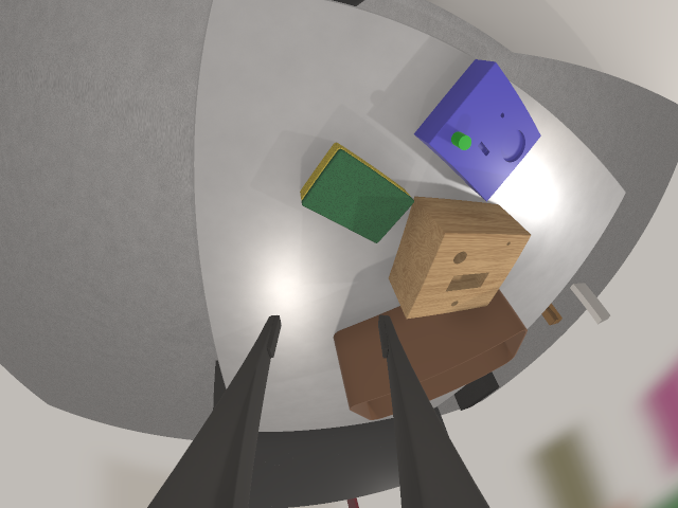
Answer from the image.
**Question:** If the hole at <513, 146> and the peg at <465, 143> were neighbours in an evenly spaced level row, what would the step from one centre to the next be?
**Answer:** 0.076 m

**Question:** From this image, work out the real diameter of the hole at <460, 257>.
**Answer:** 0.016 m

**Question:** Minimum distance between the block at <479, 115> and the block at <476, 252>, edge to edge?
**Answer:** 0.017 m

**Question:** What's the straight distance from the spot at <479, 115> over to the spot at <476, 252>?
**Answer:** 0.135 m

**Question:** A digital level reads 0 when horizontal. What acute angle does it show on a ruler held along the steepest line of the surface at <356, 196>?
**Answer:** 0°

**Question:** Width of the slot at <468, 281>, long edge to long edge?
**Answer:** 0.025 m

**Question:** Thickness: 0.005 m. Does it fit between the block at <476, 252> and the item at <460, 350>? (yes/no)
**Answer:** Yes

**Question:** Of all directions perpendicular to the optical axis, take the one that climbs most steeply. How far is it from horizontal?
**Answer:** 42°

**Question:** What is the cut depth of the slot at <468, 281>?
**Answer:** 0.016 m

